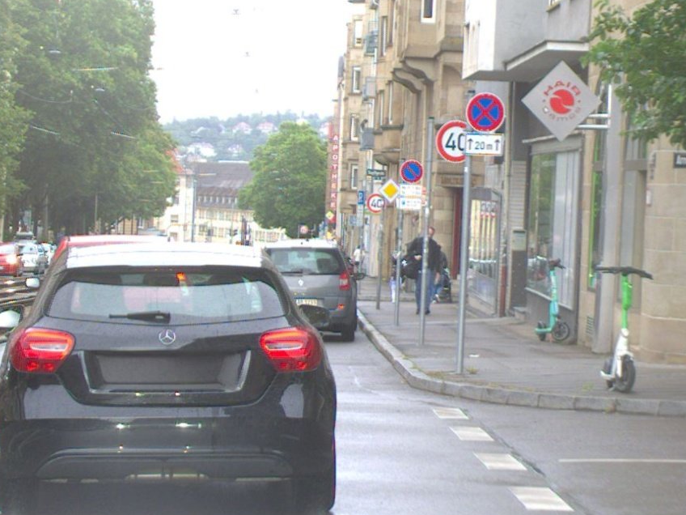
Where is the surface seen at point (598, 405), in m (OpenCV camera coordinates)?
(2.28, 1.31, 24.80)

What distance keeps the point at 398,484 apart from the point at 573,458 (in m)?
2.57

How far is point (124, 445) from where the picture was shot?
44.3ft

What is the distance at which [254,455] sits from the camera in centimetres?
1356

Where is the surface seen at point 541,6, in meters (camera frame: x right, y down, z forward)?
(3.44, -4.33, 48.14)

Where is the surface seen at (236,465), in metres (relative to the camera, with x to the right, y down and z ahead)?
(-0.52, 1.01, 13.58)

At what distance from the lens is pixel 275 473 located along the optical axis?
13573mm

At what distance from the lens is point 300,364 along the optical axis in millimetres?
13731

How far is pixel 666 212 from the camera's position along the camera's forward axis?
113 feet

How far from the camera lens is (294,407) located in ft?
44.7

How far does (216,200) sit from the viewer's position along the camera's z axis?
538 inches

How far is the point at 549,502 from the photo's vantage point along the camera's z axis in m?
15.0

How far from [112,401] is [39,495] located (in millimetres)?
589

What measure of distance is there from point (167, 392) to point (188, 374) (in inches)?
5.5

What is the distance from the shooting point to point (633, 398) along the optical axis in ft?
80.4

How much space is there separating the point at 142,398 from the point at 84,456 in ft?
1.30

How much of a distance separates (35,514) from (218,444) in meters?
0.99
